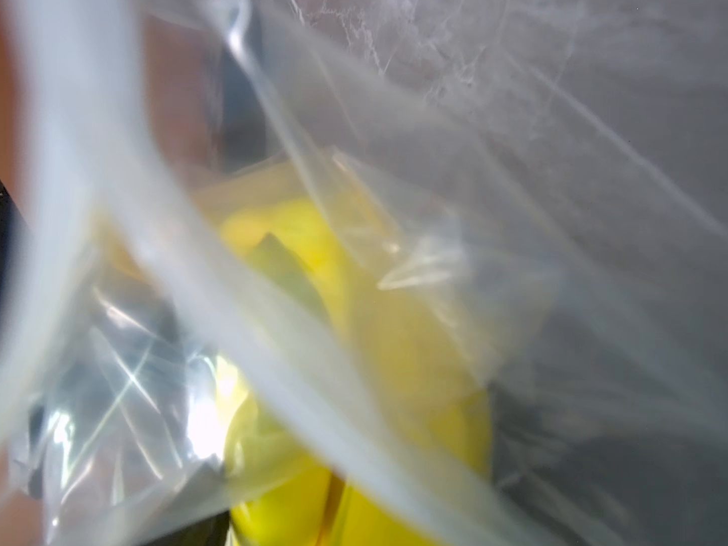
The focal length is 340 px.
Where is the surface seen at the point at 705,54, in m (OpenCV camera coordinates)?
(0.065, -0.039, 0.070)

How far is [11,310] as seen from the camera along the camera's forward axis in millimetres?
181

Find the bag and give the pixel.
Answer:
(442,162)

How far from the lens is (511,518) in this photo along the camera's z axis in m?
0.101

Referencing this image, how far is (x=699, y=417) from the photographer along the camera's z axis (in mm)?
70

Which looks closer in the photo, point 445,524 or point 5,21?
point 445,524

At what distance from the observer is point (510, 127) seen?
10.4 centimetres

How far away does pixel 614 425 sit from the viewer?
81 mm

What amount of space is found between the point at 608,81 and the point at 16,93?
2.429 feet

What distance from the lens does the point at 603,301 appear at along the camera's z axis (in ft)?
0.274

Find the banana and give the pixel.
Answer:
[388,344]

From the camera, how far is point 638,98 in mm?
78

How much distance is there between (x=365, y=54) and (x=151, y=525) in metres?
0.190

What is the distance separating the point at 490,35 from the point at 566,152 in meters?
0.047

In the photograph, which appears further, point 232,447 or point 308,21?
point 308,21

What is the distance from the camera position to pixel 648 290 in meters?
0.076

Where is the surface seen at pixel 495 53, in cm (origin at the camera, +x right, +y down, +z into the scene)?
(4.0, -6.4, 10.8)

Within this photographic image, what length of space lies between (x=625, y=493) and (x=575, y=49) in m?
0.098

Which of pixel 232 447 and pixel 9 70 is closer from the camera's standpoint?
pixel 232 447
